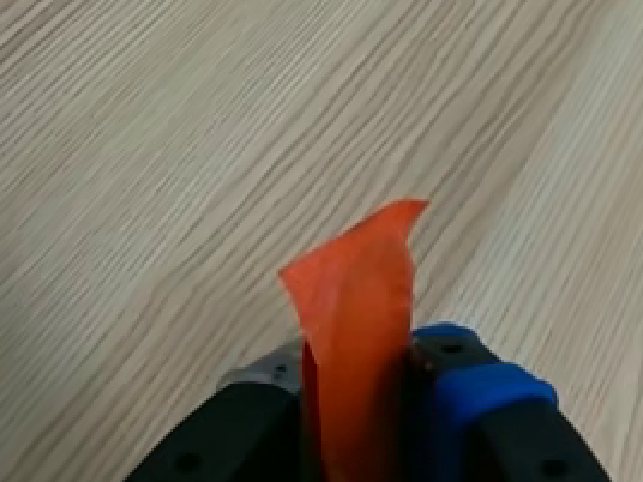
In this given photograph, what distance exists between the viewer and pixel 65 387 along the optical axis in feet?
0.861

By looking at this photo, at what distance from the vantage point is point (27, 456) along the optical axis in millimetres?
251

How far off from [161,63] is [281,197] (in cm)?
5.6

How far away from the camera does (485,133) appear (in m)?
0.368

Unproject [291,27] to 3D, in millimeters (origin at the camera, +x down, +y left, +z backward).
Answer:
(-75, 9, -348)

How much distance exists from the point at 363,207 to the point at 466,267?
1.71 inches

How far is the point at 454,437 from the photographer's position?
101mm

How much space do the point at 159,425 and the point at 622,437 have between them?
0.171 m

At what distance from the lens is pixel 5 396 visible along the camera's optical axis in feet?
0.837

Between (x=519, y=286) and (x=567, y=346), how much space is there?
0.029 metres

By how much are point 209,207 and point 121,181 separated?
0.088 ft

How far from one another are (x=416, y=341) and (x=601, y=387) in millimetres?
241

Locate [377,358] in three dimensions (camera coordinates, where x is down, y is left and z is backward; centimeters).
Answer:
(1.5, -0.7, -11.7)

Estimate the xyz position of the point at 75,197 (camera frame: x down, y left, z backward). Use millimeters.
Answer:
(-11, 69, -287)

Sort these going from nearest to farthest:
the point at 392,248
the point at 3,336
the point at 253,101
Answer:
the point at 392,248 → the point at 3,336 → the point at 253,101

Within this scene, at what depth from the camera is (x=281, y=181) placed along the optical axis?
0.319 meters

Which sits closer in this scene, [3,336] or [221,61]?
[3,336]

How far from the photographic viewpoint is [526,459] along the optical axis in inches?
3.48

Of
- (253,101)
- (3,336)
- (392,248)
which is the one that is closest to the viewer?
(392,248)

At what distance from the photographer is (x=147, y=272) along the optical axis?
0.286 meters

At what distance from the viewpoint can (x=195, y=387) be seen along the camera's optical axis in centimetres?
27.7

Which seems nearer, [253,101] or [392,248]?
[392,248]
